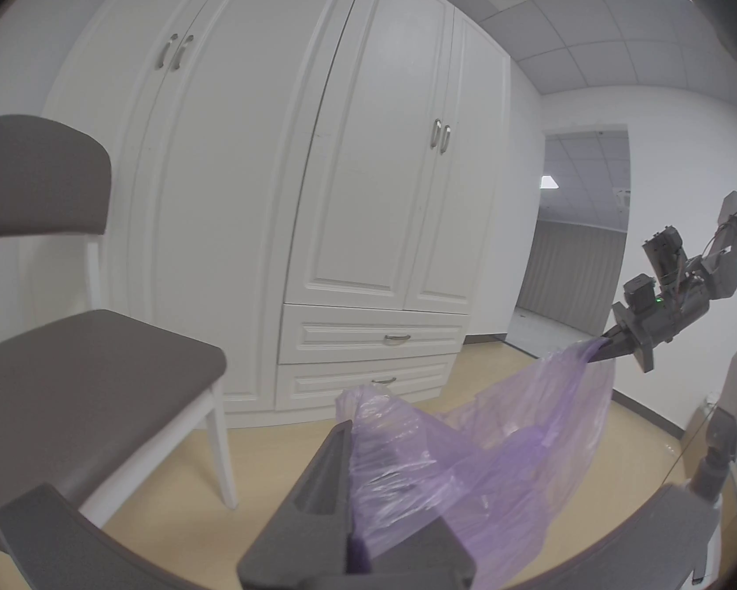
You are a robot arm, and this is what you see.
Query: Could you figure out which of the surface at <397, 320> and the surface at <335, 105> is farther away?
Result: the surface at <397, 320>
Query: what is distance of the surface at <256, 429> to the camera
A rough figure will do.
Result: 63cm
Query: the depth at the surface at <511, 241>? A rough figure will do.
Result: 197cm
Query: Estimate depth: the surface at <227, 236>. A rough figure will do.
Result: 47cm
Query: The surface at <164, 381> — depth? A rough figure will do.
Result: 19cm
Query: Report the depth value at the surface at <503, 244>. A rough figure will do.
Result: 191cm
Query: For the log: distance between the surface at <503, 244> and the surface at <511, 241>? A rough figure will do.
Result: 16cm
